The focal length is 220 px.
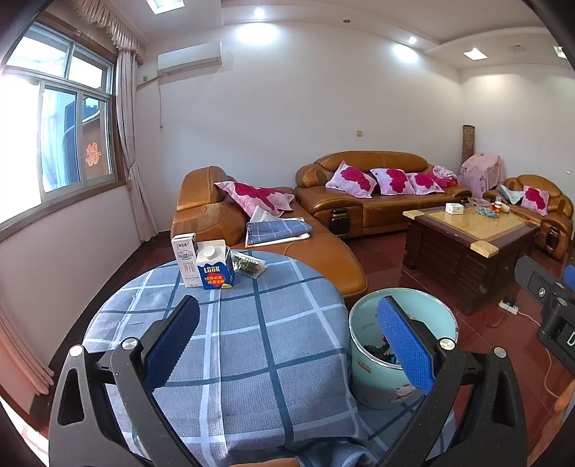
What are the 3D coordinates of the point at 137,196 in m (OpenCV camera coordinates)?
(-1.718, -0.457, 2.091)

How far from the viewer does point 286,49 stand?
2.128 metres

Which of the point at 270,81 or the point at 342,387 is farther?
the point at 270,81

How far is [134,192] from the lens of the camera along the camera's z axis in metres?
2.057

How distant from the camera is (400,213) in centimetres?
204.0

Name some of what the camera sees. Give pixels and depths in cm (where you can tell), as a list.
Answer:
- blue checked cloth [252, 341]: 34.0 cm
- clear snack wrapper [249, 265]
- white milk carton [185, 260]: 48.3 cm

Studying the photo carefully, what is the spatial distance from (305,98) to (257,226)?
6.610 ft

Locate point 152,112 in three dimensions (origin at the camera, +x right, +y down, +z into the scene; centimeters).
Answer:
(-166.7, -152.7, 205.0)

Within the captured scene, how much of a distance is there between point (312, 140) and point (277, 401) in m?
2.790

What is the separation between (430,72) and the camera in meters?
2.500

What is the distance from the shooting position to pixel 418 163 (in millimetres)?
2599

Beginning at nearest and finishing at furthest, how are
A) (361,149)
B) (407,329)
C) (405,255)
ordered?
1. (407,329)
2. (405,255)
3. (361,149)

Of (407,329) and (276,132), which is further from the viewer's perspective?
(276,132)

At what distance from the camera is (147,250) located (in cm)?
221.4

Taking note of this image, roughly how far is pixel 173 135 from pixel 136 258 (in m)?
1.500

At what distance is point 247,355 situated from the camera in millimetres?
311

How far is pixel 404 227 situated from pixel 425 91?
104.68 inches

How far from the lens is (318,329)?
346mm
